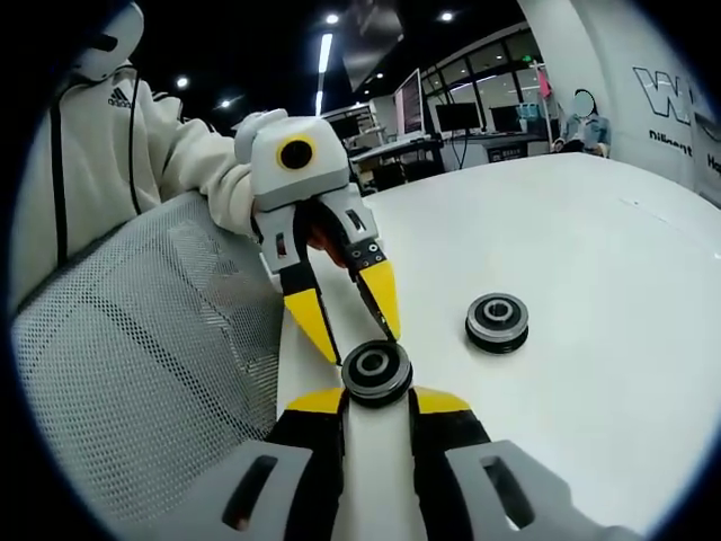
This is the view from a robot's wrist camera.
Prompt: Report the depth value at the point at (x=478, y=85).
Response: Approximately 284.8 centimeters.

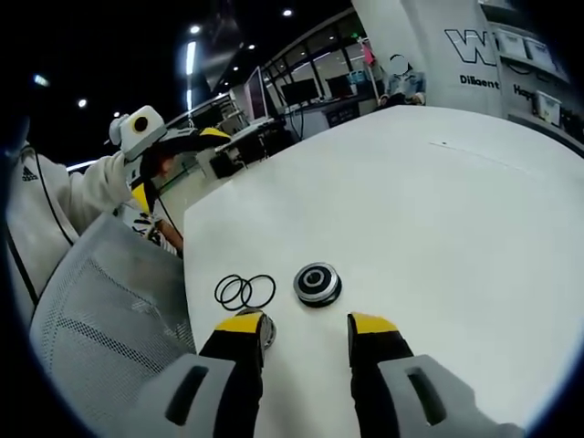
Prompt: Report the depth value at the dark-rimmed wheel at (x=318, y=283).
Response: Approximately 16.3 centimeters.

